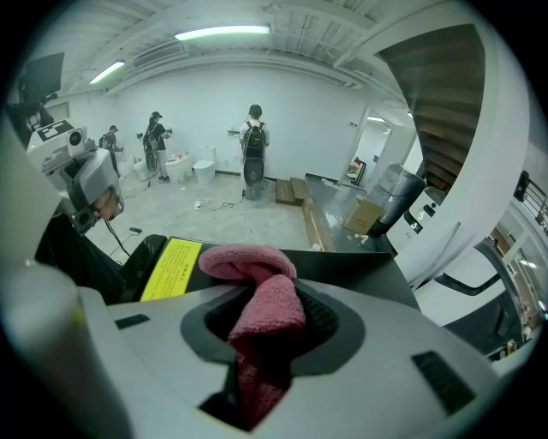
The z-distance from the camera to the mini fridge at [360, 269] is 155 mm.
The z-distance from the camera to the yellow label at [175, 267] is 110 mm.
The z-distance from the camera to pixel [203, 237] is 1677 mm.
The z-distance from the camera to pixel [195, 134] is 2509 mm.
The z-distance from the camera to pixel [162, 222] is 1713 mm.
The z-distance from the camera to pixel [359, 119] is 2244 mm.
